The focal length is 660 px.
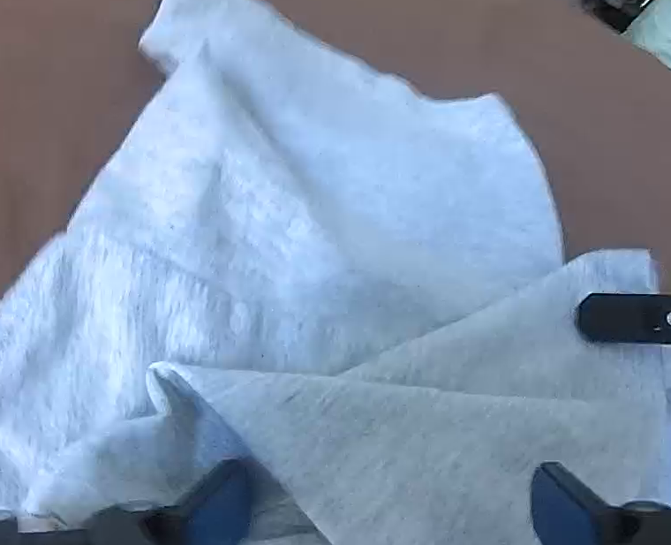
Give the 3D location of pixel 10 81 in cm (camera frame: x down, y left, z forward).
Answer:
(-7.2, 12.0, 21.7)

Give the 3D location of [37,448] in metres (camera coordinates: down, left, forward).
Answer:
(0.040, 0.072, 0.143)

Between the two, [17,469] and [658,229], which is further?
[658,229]

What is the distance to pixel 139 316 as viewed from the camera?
0.572 ft

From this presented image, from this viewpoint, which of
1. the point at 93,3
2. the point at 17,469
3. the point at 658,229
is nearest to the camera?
the point at 17,469

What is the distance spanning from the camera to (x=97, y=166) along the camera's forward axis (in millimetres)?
214

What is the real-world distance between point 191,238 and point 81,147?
0.059 metres

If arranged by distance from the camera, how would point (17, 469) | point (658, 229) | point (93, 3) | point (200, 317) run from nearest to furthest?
1. point (17, 469)
2. point (200, 317)
3. point (93, 3)
4. point (658, 229)

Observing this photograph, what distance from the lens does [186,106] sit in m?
0.226

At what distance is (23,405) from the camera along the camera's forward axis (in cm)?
14.8

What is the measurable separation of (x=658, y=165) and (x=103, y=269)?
0.459 metres

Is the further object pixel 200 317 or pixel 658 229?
pixel 658 229

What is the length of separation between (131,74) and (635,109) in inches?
18.18

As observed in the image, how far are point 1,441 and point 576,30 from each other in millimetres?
621

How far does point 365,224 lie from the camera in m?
0.236

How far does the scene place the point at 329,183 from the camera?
0.245 meters

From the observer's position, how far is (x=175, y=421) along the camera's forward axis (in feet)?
0.528

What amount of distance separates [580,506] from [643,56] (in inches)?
28.85

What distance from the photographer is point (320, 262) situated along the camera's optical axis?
21.0 centimetres

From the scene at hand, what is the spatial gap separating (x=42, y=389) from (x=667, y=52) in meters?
1.112

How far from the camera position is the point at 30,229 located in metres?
0.187

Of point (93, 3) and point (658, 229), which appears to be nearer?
point (93, 3)

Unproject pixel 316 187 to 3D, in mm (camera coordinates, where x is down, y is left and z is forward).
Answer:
(-30, 7, 237)
